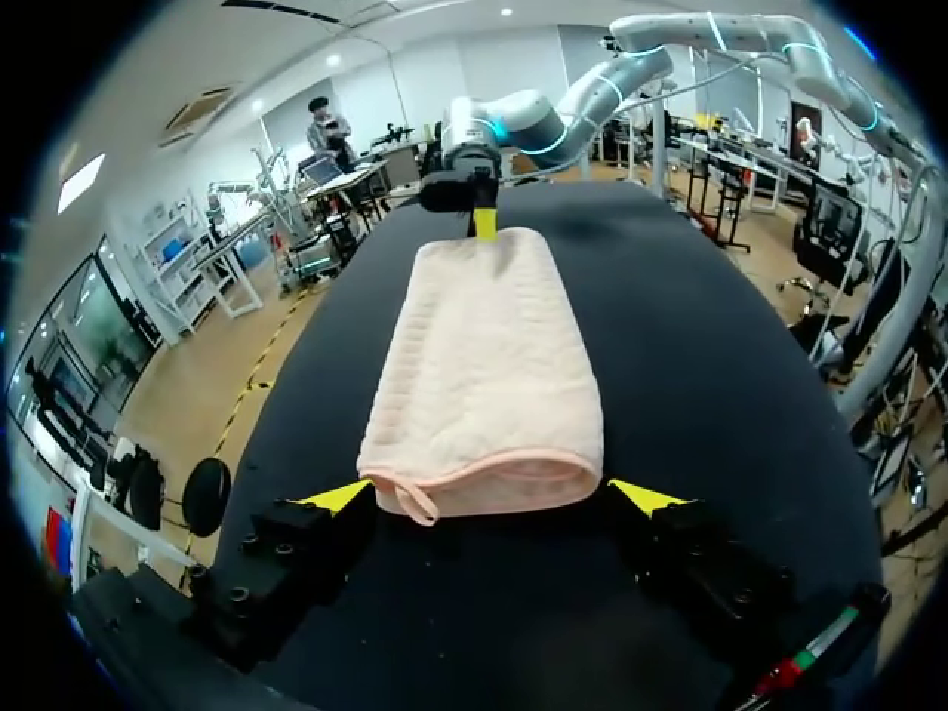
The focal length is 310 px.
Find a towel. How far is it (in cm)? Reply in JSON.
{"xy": [452, 451], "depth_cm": 21.0}
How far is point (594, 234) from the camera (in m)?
0.46
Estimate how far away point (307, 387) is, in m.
0.33
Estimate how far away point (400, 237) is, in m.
0.58
